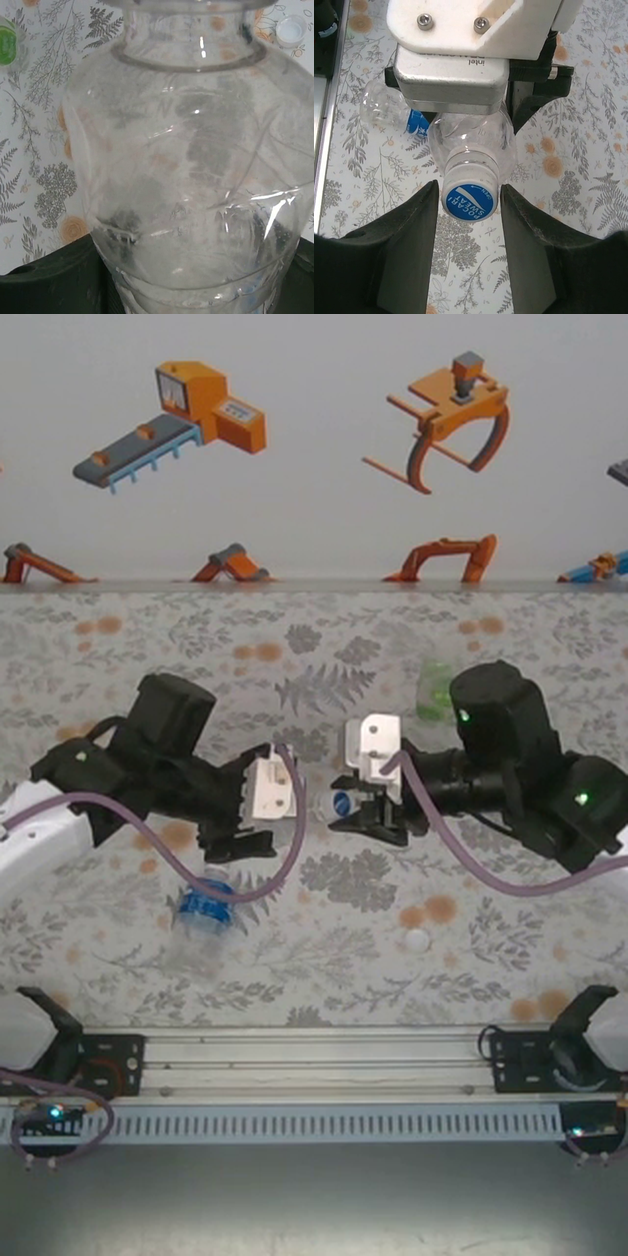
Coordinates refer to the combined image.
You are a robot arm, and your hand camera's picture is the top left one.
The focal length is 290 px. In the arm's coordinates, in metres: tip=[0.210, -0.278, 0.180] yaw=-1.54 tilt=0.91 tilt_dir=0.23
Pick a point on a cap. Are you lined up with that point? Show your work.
Cap: at (291, 31)
Where the gripper would land, going straight down: (236, 198)
Error right in the picture ~ 0.058 m
Error up in the picture ~ 0.176 m
Picture right, in the arm's axes = (cos(yaw), sin(yaw)) = (cos(-1.54), sin(-1.54)) = (0.031, -1.000)
Picture up, in the arm's axes = (-sin(yaw), cos(yaw)) = (1.000, 0.031)
Move = error right * picture right + error up * picture up = 0.058 * (0.031, -1.000) + 0.176 * (1.000, 0.031) = (0.178, -0.053) m
New position = tip + move = (0.210, -0.278) + (0.178, -0.053) = (0.388, -0.331) m
Distance to move = sqrt(0.178**2 + (-0.053)**2) = 0.186 m
Lined up (within 0.02 m)? 0.186 >= 0.02, so no
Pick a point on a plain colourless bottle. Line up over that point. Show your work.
Plain colourless bottle: at (195, 171)
Where the gripper would land, going straight down: (236, 198)
Error right in the picture ~ -0.046 m
Error up in the picture ~ 0.029 m
Picture right, in the arm's axes = (cos(yaw), sin(yaw)) = (cos(-1.54), sin(-1.54)) = (0.031, -1.000)
Picture up, in the arm's axes = (-sin(yaw), cos(yaw)) = (1.000, 0.031)
Move = error right * picture right + error up * picture up = -0.046 * (0.031, -1.000) + 0.029 * (1.000, 0.031) = (0.028, 0.047) m
New position = tip + move = (0.210, -0.278) + (0.028, 0.047) = (0.238, -0.231) m
Distance to move = sqrt(0.028**2 + 0.047**2) = 0.055 m
Lined up already (within 0.02 m)? 0.055 >= 0.02, so no
